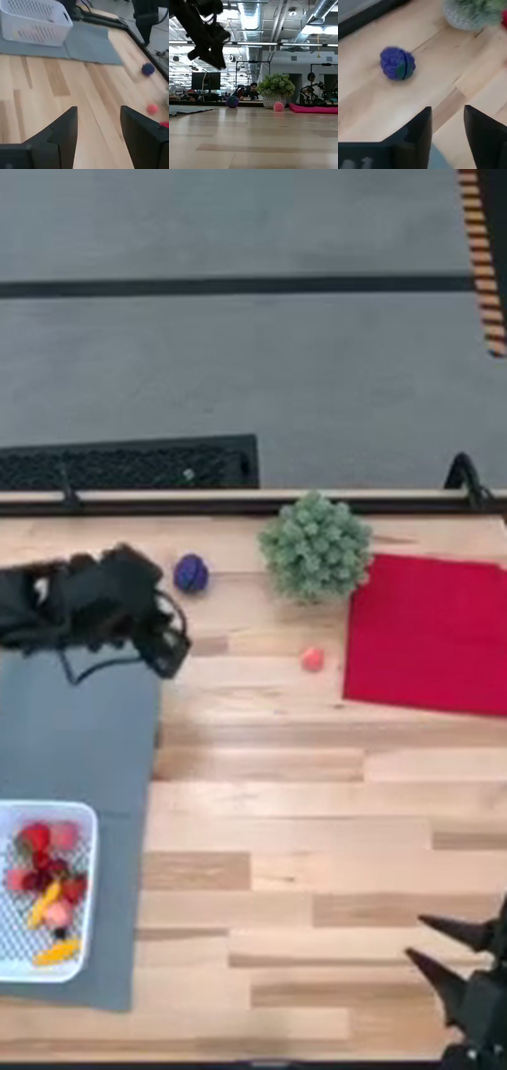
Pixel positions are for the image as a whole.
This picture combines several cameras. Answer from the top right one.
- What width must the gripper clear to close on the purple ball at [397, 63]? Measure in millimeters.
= 50
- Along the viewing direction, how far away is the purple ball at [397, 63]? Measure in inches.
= 8.4
